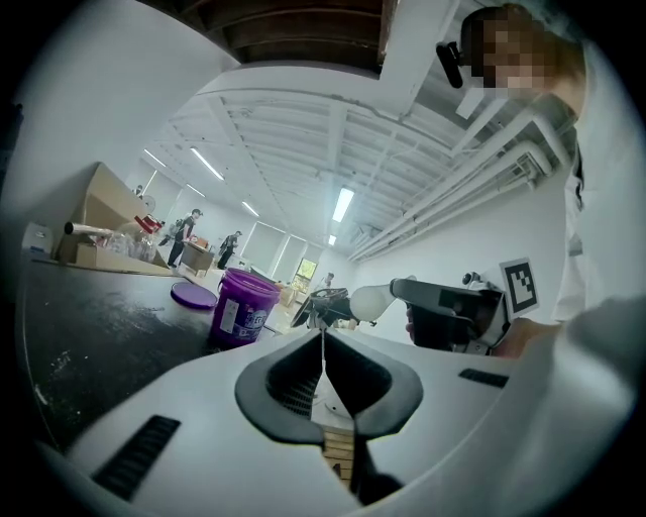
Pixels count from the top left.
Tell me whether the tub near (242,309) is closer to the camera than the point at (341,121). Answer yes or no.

yes

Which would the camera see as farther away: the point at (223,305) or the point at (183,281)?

point at (183,281)

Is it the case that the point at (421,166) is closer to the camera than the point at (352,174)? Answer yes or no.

yes

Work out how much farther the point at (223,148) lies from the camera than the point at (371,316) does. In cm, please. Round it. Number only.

217

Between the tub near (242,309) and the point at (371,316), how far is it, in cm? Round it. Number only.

29

